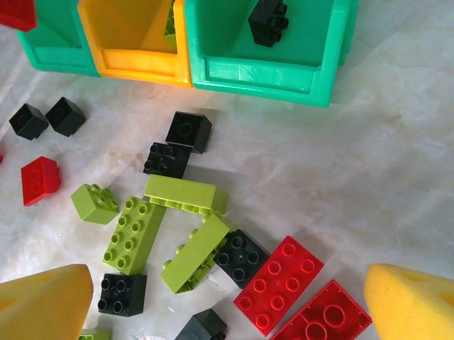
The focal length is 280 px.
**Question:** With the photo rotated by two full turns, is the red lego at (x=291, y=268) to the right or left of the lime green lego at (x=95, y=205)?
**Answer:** Right.

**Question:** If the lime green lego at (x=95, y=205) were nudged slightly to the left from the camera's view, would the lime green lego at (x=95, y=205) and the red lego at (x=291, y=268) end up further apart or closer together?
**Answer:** Further apart.

